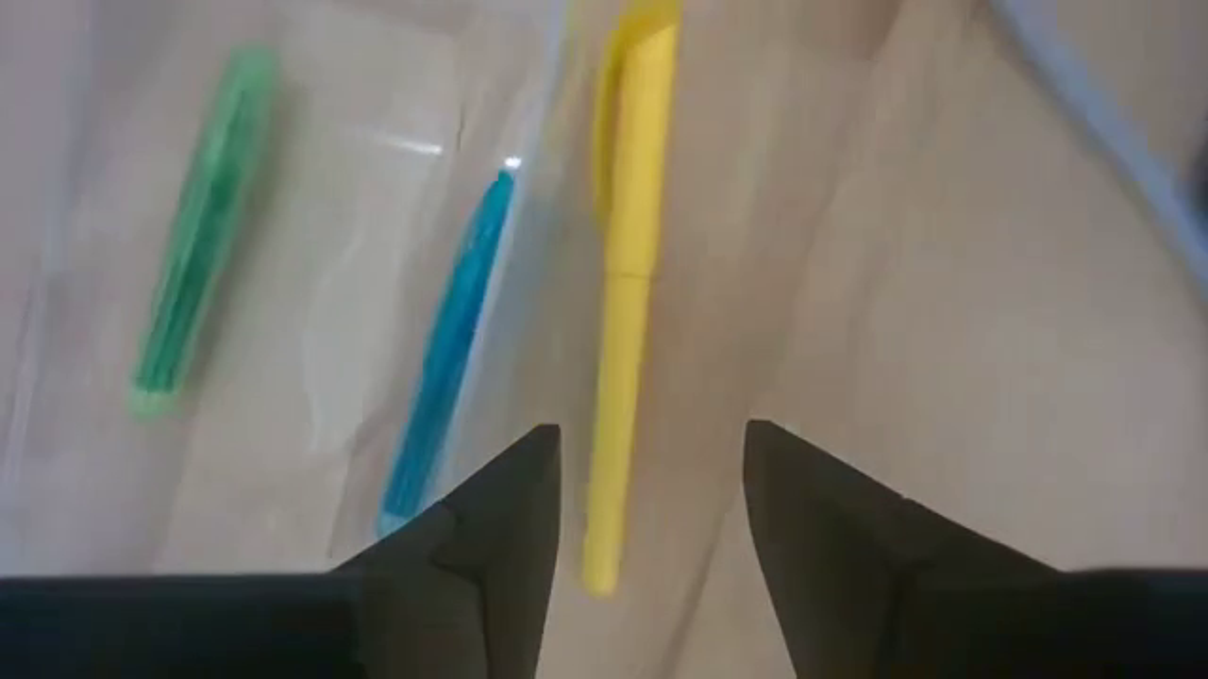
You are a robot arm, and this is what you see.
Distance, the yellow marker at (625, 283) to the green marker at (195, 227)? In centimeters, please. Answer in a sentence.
From the yellow marker at (625, 283) to the green marker at (195, 227) it is 10.2cm.
